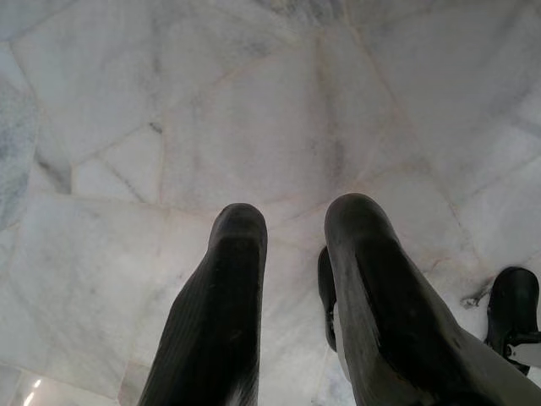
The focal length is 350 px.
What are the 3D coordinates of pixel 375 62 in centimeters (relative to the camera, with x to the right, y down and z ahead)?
(19.5, -26.5, 65.0)

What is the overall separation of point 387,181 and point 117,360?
2.143 feet

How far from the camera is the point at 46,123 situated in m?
0.734

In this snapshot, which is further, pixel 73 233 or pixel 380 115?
pixel 73 233

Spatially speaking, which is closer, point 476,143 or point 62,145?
point 476,143

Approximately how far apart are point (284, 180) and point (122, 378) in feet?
1.728

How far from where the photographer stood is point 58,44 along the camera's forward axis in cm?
73.4

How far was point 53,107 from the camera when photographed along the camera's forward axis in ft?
2.403

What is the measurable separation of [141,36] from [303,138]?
0.398m

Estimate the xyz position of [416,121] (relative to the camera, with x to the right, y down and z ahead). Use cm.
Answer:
(26.7, -15.0, 63.9)

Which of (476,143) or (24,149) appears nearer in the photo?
(476,143)

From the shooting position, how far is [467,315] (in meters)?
0.627

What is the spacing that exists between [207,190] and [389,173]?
0.352 metres

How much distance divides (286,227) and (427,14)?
478mm

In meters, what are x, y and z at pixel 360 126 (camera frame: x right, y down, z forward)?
(0.166, -0.143, 0.652)

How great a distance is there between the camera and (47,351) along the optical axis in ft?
2.415

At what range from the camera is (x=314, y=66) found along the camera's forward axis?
26.15 inches

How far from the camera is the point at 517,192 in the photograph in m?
0.618

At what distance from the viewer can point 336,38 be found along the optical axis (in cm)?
66.1

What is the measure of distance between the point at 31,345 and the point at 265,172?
627 mm

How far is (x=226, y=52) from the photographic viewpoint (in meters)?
0.687
